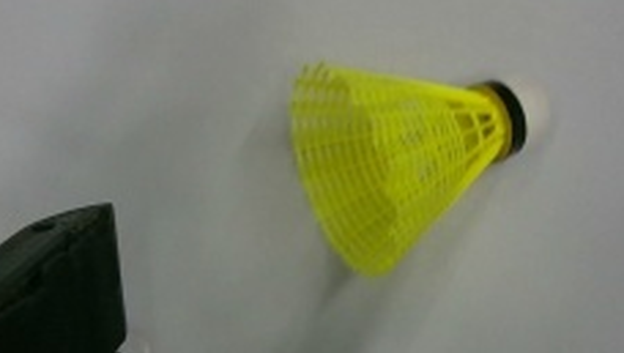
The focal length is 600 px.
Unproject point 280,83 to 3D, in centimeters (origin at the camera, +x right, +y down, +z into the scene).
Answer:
(-1.1, -3.3, 21.4)

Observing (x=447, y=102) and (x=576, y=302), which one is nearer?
(x=447, y=102)

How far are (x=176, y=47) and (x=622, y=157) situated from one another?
0.165 metres

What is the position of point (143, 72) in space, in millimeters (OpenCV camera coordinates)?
(-59, -36, 214)

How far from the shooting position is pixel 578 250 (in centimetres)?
20.3

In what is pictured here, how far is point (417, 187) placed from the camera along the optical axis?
0.522ft

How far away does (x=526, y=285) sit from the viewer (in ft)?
0.657

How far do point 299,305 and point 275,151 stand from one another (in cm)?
5.3

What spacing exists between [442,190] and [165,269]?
0.096 metres

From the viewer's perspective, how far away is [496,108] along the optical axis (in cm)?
18.3

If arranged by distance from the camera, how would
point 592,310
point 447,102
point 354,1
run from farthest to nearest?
1. point 354,1
2. point 592,310
3. point 447,102

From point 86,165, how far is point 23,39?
0.051 meters

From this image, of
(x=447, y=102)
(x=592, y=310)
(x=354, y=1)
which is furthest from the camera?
(x=354, y=1)

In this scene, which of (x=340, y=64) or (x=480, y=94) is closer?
(x=480, y=94)

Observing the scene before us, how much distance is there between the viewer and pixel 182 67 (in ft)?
0.704

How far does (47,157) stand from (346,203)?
0.338 feet

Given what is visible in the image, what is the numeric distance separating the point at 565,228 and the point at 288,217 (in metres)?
0.097

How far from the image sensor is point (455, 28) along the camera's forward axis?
0.219 m

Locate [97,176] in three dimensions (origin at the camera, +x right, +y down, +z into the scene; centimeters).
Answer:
(-7.3, 0.0, 20.6)

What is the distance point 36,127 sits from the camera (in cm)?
21.0

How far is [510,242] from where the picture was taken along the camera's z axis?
203 mm

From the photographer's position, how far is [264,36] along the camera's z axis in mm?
217
